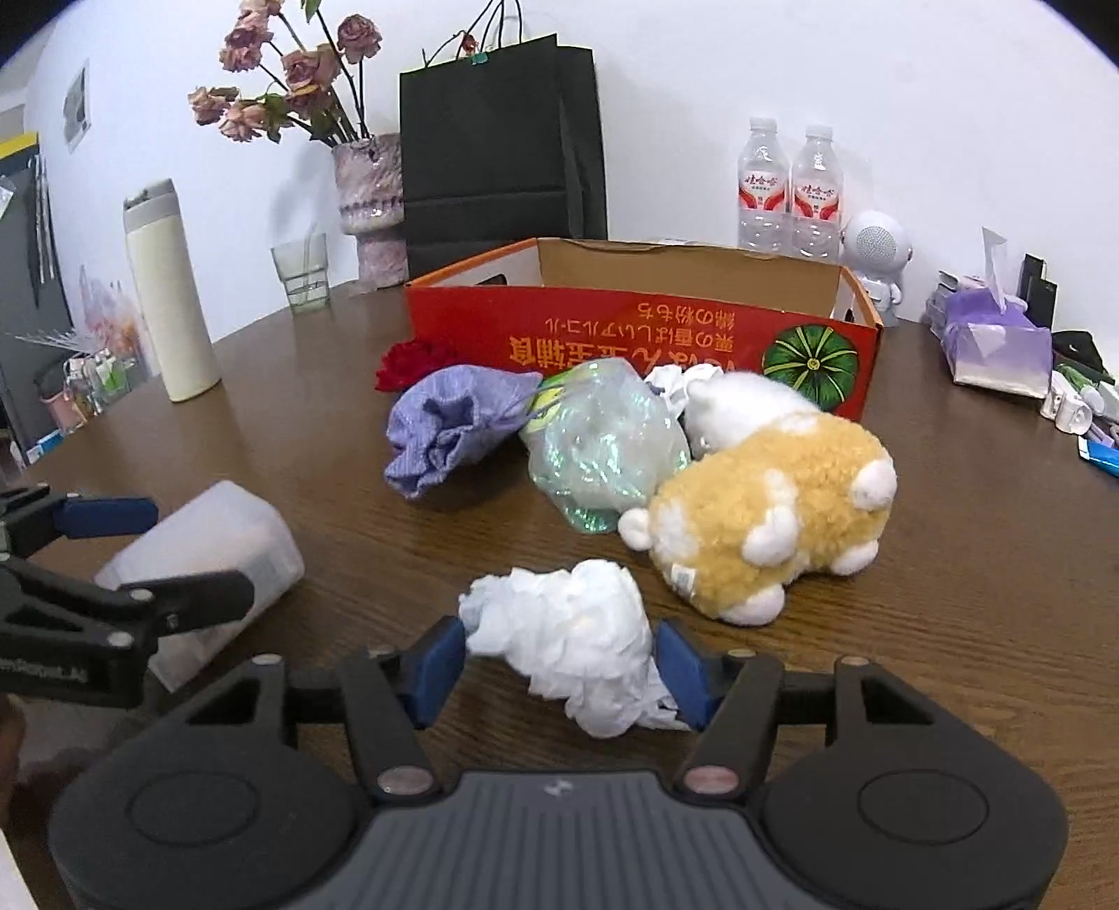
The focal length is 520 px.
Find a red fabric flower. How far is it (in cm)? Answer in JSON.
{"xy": [410, 360], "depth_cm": 33.6}
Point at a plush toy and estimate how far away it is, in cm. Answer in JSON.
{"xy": [769, 518], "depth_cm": 15.1}
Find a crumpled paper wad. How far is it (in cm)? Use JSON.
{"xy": [574, 643], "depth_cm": 12.4}
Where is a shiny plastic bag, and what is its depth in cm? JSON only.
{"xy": [601, 448], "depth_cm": 19.7}
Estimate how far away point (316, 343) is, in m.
0.500
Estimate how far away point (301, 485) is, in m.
0.272
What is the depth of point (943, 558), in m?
0.193
